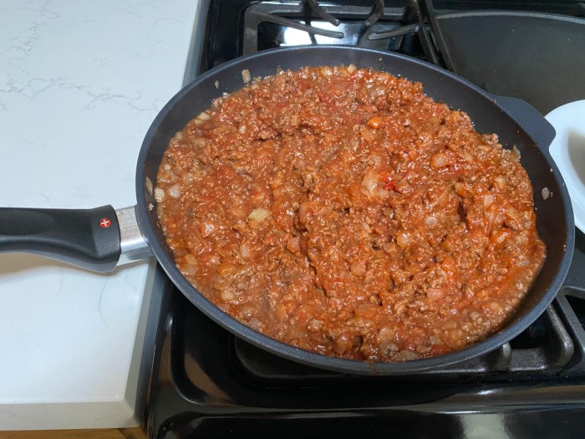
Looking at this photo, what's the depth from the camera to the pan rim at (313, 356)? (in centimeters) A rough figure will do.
43 centimeters

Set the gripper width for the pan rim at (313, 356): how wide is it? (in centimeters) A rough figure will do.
27 centimeters

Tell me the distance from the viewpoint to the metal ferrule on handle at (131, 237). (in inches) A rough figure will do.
19 inches

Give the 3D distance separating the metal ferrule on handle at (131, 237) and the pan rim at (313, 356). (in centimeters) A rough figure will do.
15 centimeters

